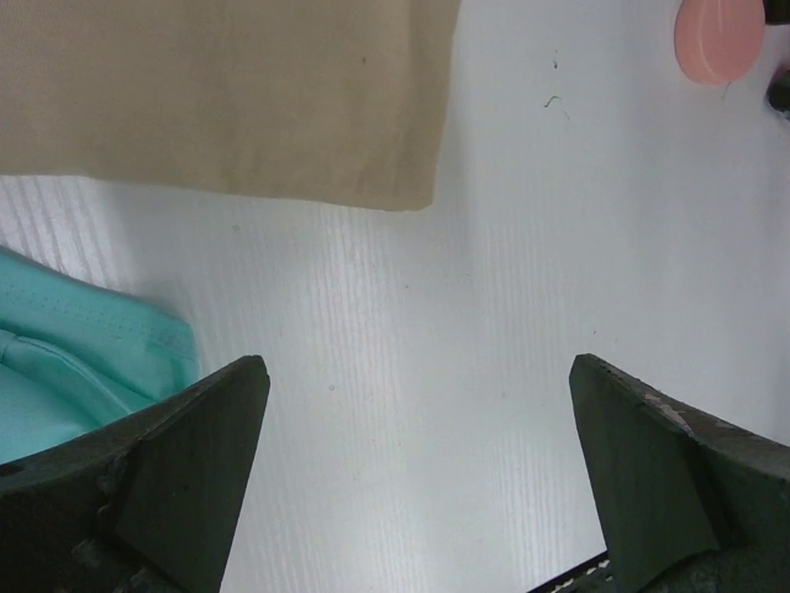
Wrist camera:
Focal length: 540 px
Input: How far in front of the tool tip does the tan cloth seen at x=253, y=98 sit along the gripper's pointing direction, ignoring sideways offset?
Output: 9.9 cm.
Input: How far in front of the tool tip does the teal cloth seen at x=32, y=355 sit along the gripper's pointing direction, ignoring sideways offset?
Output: 2.5 cm.
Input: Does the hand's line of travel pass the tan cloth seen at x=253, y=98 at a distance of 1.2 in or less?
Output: Nope
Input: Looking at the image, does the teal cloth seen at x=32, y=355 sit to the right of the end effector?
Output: Nope
